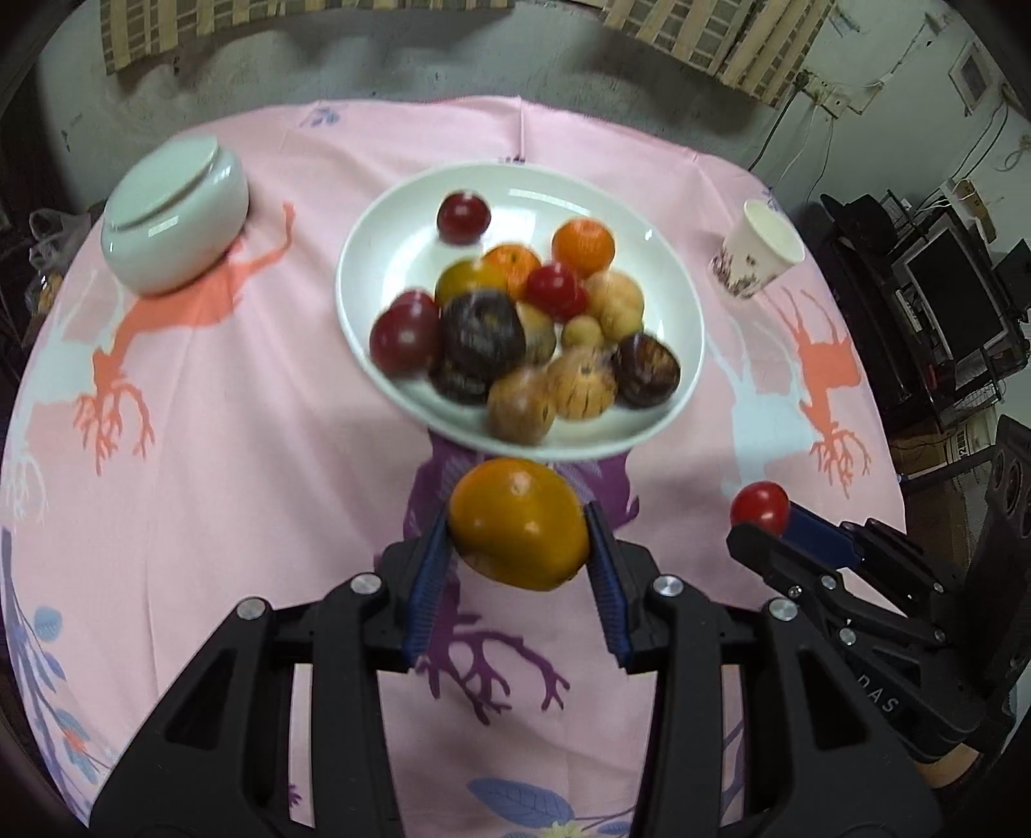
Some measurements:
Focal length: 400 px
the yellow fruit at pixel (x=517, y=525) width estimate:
3.8cm
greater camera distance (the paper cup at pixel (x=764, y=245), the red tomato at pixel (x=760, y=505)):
the paper cup
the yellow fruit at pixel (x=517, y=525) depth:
9.7cm
